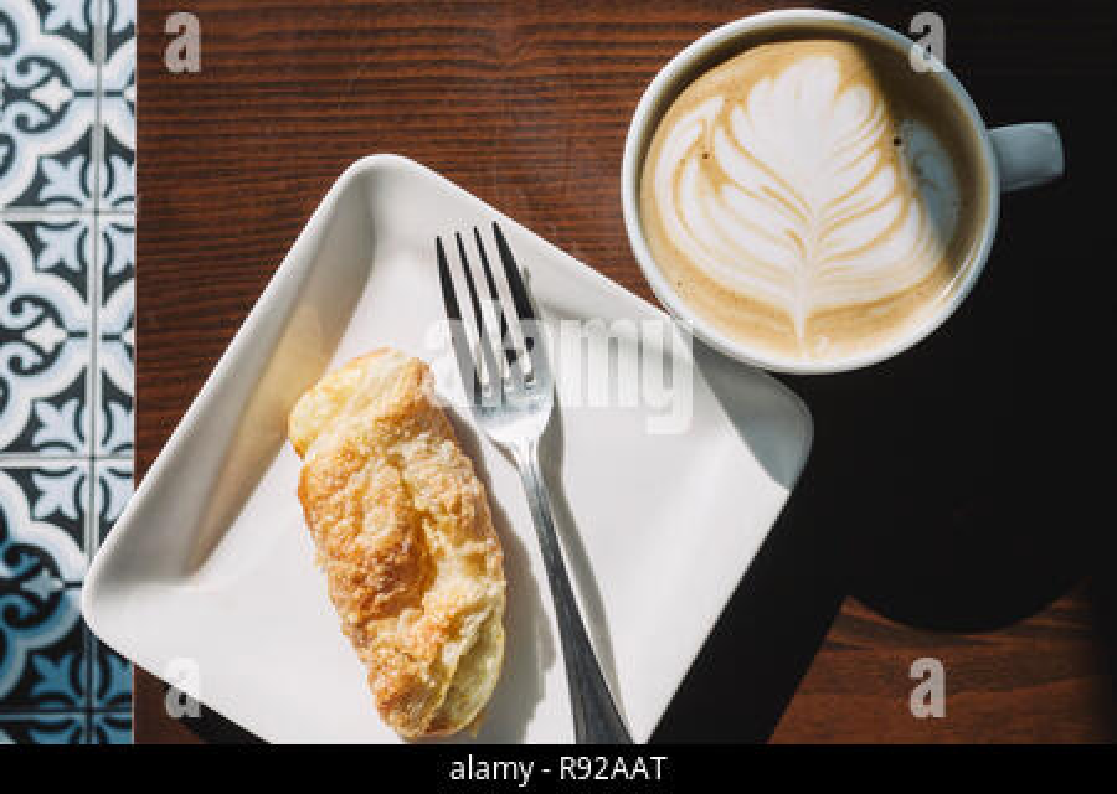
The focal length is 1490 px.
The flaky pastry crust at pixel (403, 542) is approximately 50 millimetres in width.
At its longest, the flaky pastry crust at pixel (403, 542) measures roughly 110 millimetres.
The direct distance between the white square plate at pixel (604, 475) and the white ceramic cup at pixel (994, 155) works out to 144 millimetres.
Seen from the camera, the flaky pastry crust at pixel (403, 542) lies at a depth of 424 millimetres.
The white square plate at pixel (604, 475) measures 171 millimetres across.
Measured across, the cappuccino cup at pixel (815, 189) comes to 98 millimetres.
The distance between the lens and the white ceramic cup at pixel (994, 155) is 399 millimetres.
